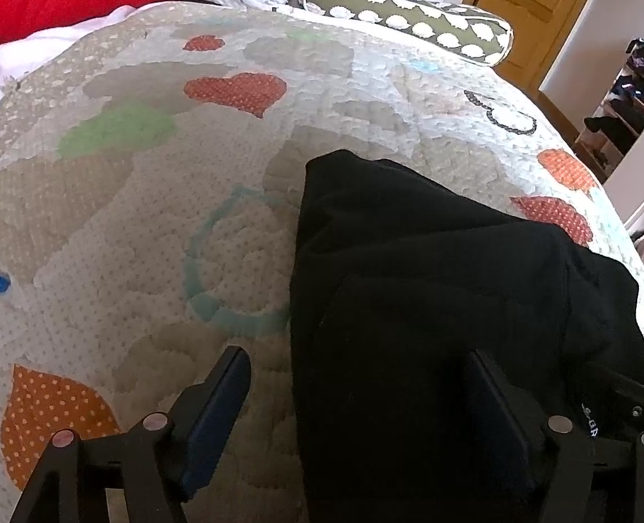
> Give a pixel on a green dotted bolster, and its distance along the optical axis in cm. Write "N/A" for anything that's not in the picture.
(406, 12), 48.5 centimeters
> Would you say the heart-patterned quilt at (133, 215) sits under 30 centimeters away from the camera? Write "N/A" for anything that's not in the picture.
yep
> What is the distance between the point at (254, 124) and the point at (285, 449), measured point to point? Report lengths in cm.
21.4
